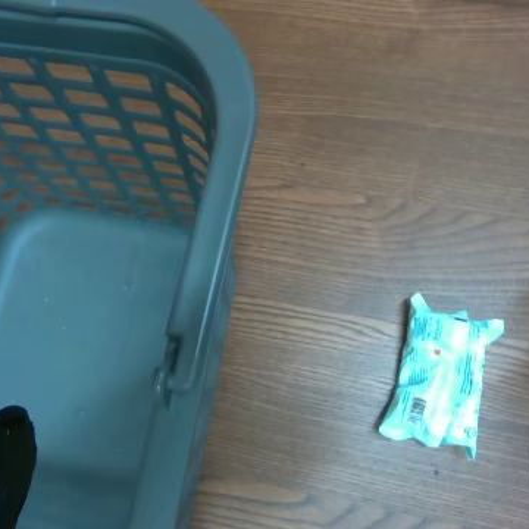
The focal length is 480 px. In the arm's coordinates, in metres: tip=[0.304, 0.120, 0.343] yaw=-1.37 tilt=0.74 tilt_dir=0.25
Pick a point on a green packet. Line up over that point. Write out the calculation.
Green packet: pixel (432, 413)
Where the gripper would land: (295, 410)
Gap right in the picture ~ 0.116 m
Gap up in the picture ~ -0.001 m
Picture right, in the arm's axes = (cos(yaw), sin(yaw)) = (cos(-1.37), sin(-1.37)) = (0.199, -0.980)
Picture up, in the arm's axes = (-sin(yaw), cos(yaw)) = (0.980, 0.199)
Move = gap right * picture right + gap up * picture up = 0.116 * (0.199, -0.980) + (-0.001) * (0.980, 0.199) = (0.022, -0.114) m
New position = tip + move = (0.304, 0.120) + (0.022, -0.114) = (0.326, 0.006) m
Length of the move = sqrt(0.022**2 + (-0.114)**2) = 0.116 m
Lined up already (within 0.02 m)? 0.116 >= 0.02, so no
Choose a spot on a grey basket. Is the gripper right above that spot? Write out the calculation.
Grey basket: pixel (31, 127)
Where the gripper would land: (295, 410)
Gap right in the picture ~ -0.174 m
Gap up in the picture ~ 0.182 m
Picture right, in the arm's axes = (cos(yaw), sin(yaw)) = (cos(-1.37), sin(-1.37)) = (0.199, -0.980)
Picture up, in the arm's axes = (-sin(yaw), cos(yaw)) = (0.980, 0.199)
Move = gap right * picture right + gap up * picture up = -0.174 * (0.199, -0.980) + 0.182 * (0.980, 0.199) = (0.144, 0.207) m
New position = tip + move = (0.304, 0.120) + (0.144, 0.207) = (0.448, 0.327) m
Length of the move = sqrt(0.144**2 + 0.207**2) = 0.252 m
Lined up (within 0.02 m)? 0.252 >= 0.02, so no
